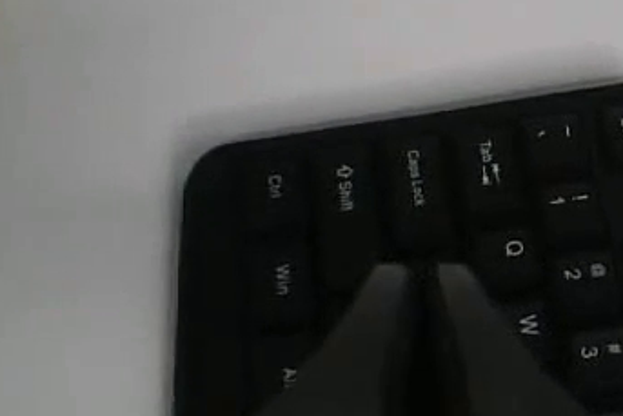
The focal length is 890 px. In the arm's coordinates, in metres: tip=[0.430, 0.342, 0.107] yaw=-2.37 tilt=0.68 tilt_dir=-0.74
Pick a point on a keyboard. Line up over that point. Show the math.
Keyboard: at (578, 200)
Going straight down, the gripper lands at: (426, 401)
Gap right in the image ~ 0.039 m
Gap up in the image ~ 0.049 m
Image right, in the arm's axes = (cos(yaw), sin(yaw)) = (cos(-2.37), sin(-2.37)) = (-0.717, -0.697)
Image up, in the arm's axes = (-sin(yaw), cos(yaw)) = (0.697, -0.717)
Move = gap right * image right + gap up * image up = 0.039 * (-0.717, -0.697) + 0.049 * (0.697, -0.717) = (0.006, -0.062) m
Target = tip + move = (0.430, 0.342) + (0.006, -0.062) = (0.436, 0.280) m
Distance to move = sqrt(0.006**2 + (-0.062)**2) = 0.062 m
Lined up before moving (within 0.02 m)? 0.062 >= 0.02, so no
